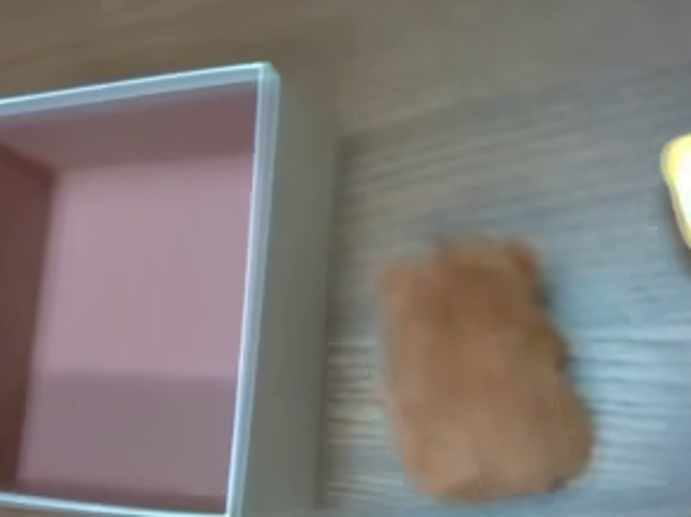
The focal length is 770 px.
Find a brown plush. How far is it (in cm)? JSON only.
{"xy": [487, 409], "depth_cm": 28.1}
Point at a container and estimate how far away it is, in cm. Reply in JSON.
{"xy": [104, 388], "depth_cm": 43.0}
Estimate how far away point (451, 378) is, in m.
0.282
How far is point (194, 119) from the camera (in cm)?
37.5
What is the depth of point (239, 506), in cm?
29.7
